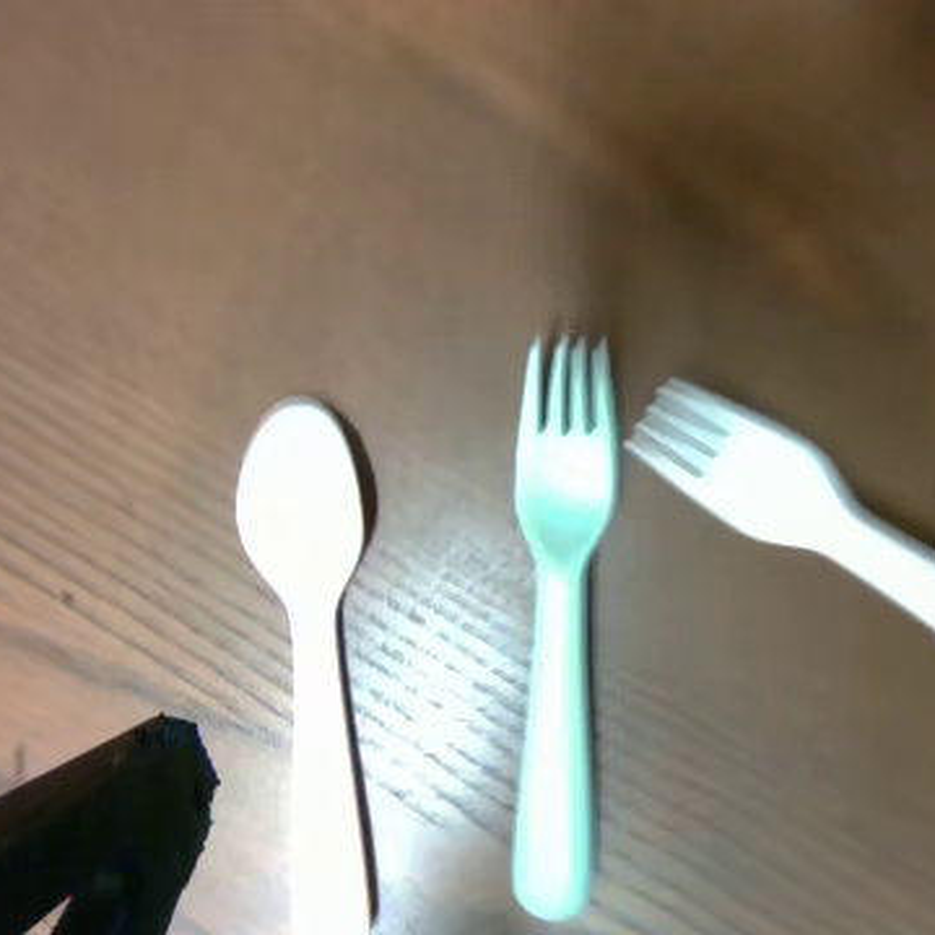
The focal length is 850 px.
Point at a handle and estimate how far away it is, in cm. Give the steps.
Pixel: (557, 775)
Endpoints: (527, 741), (591, 746)
Apparent size = √((591 − 527)² + (746 − 741)²) = 64 px
Actual size ≈ 1.8 cm
Depth = focal length × actual size / apparent size = 850 × 1.8 / 64 = 23.9 cm
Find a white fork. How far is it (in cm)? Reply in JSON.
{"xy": [725, 453], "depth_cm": 21.8}
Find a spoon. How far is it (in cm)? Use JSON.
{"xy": [297, 479], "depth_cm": 22.5}
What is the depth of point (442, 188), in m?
0.215
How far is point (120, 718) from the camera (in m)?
0.240
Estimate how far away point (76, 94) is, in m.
0.217
